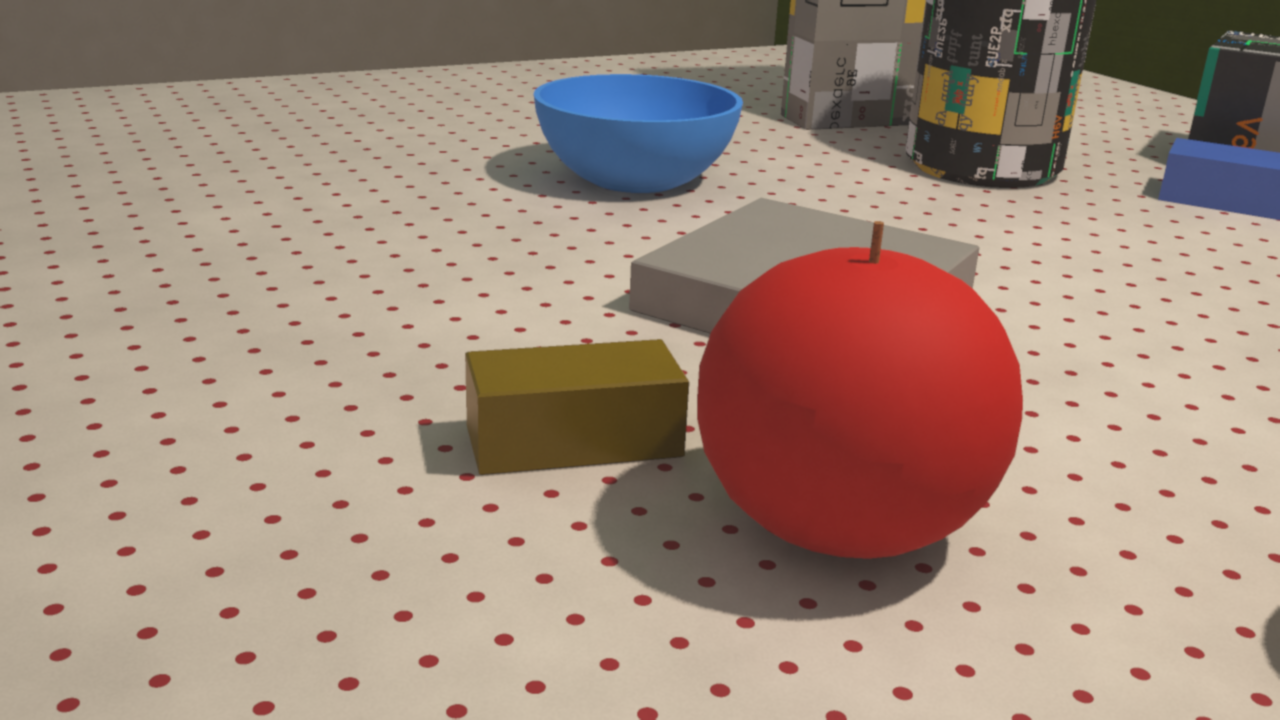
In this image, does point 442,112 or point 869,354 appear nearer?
point 869,354

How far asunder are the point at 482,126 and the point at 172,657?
0.482 meters

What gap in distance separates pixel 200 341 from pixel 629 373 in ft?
0.544

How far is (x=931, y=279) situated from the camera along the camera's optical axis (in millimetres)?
296

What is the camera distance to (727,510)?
337mm

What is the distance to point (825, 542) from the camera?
0.970 ft

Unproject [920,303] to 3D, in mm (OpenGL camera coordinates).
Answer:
(66, 13, -286)

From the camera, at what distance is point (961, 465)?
28.2 cm

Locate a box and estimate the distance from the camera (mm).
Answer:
[575,405], 346 mm

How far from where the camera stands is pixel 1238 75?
0.650 m

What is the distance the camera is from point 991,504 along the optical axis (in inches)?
13.60

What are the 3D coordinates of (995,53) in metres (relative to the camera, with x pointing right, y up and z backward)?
(0.177, 0.152, -0.604)

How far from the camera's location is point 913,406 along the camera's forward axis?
0.275 meters

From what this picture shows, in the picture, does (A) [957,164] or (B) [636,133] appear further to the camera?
(A) [957,164]

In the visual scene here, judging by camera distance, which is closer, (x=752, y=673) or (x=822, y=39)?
(x=752, y=673)

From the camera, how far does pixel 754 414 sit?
287 millimetres

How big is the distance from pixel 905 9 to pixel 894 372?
50.1cm
